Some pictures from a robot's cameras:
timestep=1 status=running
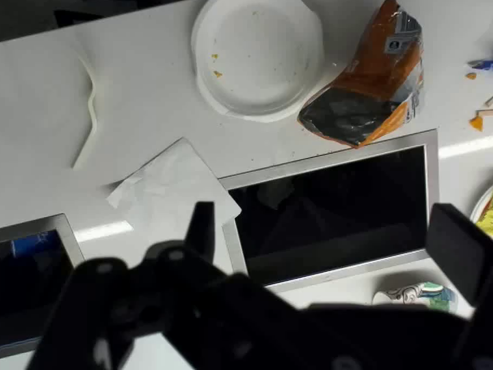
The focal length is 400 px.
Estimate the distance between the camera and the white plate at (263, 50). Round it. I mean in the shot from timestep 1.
approx. 17 inches

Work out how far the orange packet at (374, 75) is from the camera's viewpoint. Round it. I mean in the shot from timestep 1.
approx. 14 inches

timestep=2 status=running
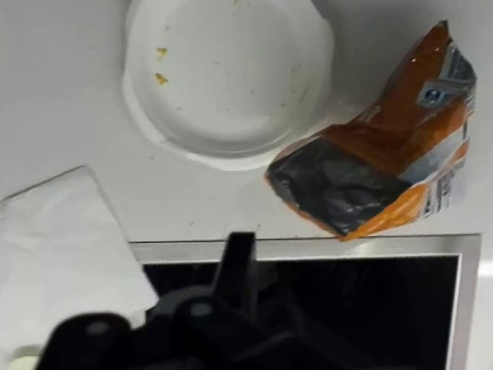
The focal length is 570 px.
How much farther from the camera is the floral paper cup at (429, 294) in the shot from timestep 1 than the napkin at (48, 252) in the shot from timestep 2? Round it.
5 inches

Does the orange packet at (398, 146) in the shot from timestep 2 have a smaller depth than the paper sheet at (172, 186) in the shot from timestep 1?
yes

